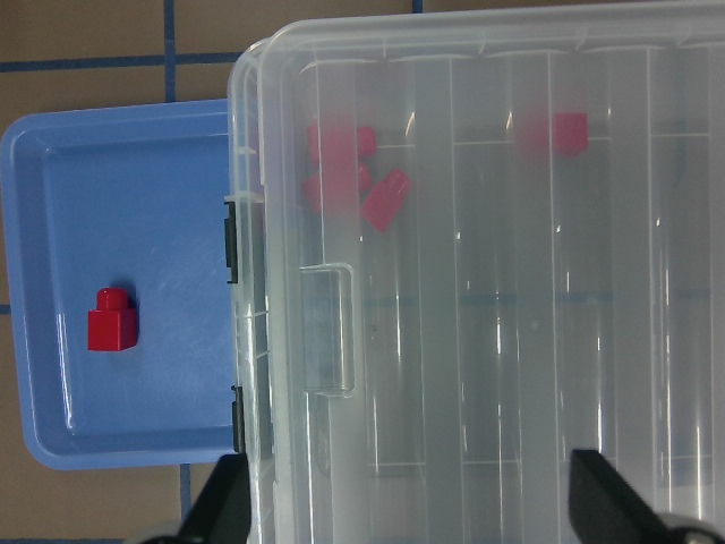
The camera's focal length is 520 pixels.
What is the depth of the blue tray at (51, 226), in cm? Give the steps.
True span: about 33.4 cm
Edge pixels: (112, 108), (121, 467)
Apparent span = sqrt((121 - 112)^2 + (467 - 108)^2) = 359 px
Distance = focal length * true span / apparent span = 520 * 33.4 / 359 = 48.4 cm
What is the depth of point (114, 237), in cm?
50.7
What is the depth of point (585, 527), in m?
0.14
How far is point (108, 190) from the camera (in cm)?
50.5
